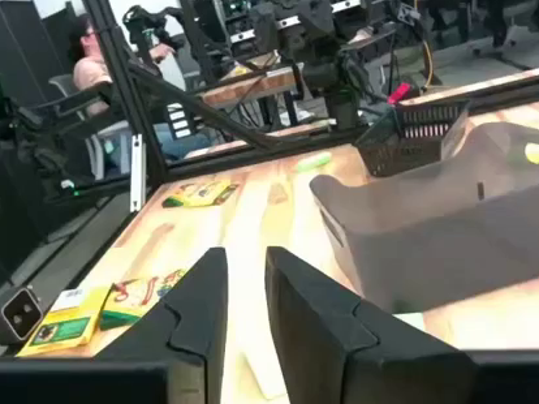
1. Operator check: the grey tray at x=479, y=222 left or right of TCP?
Right.
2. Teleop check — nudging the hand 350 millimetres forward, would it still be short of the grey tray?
No.
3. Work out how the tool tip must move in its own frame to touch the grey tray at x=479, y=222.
168 millimetres right, 58 millimetres down, 164 millimetres forward.
